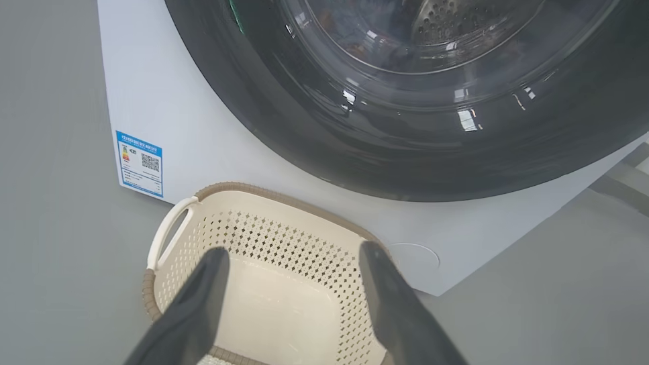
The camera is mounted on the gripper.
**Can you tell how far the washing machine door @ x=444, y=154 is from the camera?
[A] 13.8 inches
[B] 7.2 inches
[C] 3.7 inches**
[A] 13.8 inches

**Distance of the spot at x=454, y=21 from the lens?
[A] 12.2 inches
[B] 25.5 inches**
[A] 12.2 inches

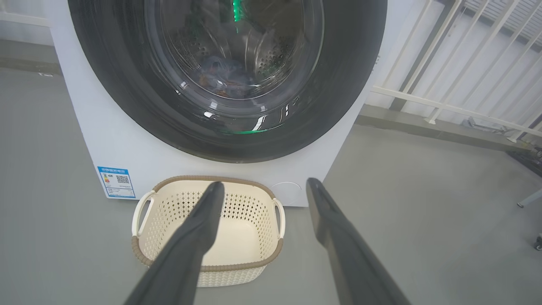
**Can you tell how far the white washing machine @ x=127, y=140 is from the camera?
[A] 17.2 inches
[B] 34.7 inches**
[A] 17.2 inches

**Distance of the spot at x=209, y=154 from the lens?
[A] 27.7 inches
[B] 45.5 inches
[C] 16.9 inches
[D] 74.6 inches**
[C] 16.9 inches

